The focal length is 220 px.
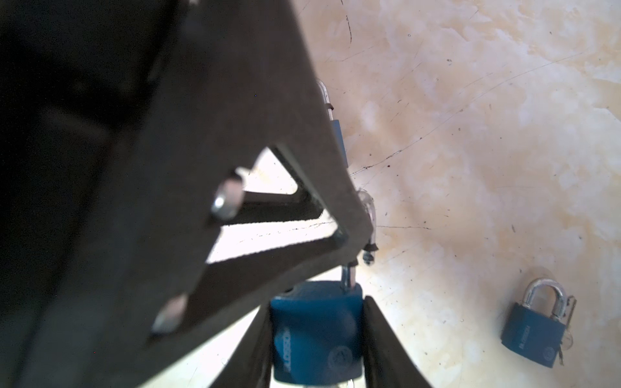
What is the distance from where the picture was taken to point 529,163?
0.622 feet

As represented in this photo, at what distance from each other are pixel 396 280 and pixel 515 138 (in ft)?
0.515

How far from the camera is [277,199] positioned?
3.69 inches

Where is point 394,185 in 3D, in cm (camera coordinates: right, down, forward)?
(6.9, -0.4, 19.0)

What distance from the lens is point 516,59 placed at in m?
0.193

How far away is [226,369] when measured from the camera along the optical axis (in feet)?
0.218

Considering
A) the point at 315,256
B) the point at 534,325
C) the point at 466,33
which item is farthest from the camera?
the point at 466,33

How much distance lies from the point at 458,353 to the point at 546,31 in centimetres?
27.6

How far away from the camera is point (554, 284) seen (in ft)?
0.579

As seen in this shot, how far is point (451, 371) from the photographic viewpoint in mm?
184

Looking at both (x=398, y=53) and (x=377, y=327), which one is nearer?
(x=377, y=327)

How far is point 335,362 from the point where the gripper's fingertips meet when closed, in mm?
19

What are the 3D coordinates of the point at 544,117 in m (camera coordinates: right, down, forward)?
(0.203, -0.060, 0.191)

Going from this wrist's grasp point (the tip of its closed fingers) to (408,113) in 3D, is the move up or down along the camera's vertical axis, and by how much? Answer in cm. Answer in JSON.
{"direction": "up", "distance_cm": 11.3}

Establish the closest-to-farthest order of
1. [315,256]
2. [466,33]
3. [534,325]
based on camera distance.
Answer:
[315,256]
[534,325]
[466,33]

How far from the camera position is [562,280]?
18.6 centimetres

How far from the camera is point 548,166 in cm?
18.9

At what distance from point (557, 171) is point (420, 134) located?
123 mm

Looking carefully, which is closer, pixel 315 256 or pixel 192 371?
pixel 315 256

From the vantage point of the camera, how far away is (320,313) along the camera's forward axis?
8.2cm

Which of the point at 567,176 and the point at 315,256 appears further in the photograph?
the point at 567,176

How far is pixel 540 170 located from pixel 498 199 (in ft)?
0.146

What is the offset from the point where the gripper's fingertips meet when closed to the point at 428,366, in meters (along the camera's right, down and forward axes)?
(0.098, 0.090, 0.090)

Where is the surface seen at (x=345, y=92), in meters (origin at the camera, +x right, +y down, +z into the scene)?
(0.028, -0.081, 0.193)

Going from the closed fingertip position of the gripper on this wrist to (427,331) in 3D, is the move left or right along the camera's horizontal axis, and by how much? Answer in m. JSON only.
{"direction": "right", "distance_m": 0.098}

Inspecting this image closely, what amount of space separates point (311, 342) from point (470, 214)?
0.577ft

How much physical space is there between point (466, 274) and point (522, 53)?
0.190 m
